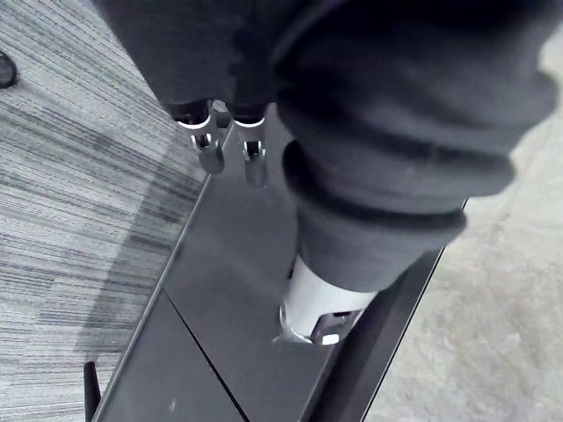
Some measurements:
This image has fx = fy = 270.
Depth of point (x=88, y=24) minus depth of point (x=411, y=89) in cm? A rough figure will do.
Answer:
41 centimeters farther.
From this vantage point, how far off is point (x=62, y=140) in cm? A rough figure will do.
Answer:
Around 48 centimeters.
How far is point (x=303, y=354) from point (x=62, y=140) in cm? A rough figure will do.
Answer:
Close to 56 centimeters.
